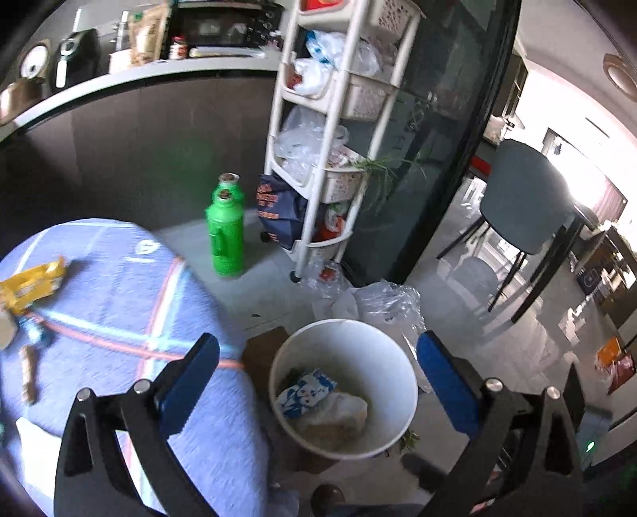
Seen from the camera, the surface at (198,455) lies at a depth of 12 cm.
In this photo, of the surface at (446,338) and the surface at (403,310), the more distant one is the surface at (446,338).
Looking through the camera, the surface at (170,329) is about 18 cm away.
